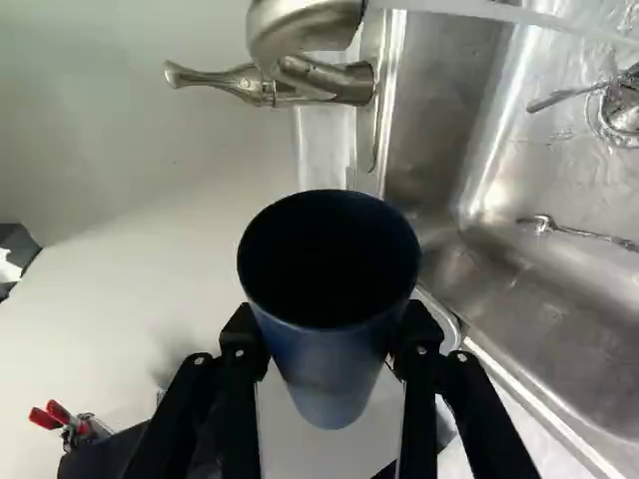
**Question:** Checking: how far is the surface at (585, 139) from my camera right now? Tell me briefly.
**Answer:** 31.6 cm.

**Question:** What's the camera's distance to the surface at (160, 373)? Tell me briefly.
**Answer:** Roughly 58.4 cm.

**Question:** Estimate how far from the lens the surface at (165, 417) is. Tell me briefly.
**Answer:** Close to 9.3 cm.

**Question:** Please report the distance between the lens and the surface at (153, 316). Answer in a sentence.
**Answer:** I'd estimate 50.1 cm.

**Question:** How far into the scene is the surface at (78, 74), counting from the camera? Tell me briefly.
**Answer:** 28.6 cm or so.

